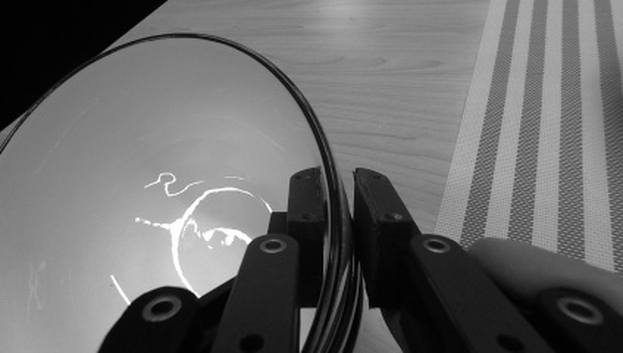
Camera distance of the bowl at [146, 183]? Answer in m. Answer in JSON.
{"value_m": 0.182}
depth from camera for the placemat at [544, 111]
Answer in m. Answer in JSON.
{"value_m": 0.221}
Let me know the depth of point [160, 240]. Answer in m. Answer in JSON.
{"value_m": 0.181}
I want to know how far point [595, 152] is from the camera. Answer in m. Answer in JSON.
{"value_m": 0.193}
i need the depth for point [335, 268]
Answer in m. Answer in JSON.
{"value_m": 0.075}
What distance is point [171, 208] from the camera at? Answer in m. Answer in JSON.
{"value_m": 0.184}
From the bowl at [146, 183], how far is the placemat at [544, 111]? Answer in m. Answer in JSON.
{"value_m": 0.265}
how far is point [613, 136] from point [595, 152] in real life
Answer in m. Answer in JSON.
{"value_m": 0.018}
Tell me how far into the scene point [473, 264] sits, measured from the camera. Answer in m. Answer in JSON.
{"value_m": 0.063}
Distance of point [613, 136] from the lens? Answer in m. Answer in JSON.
{"value_m": 0.197}
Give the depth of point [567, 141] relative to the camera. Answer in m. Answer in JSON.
{"value_m": 0.202}
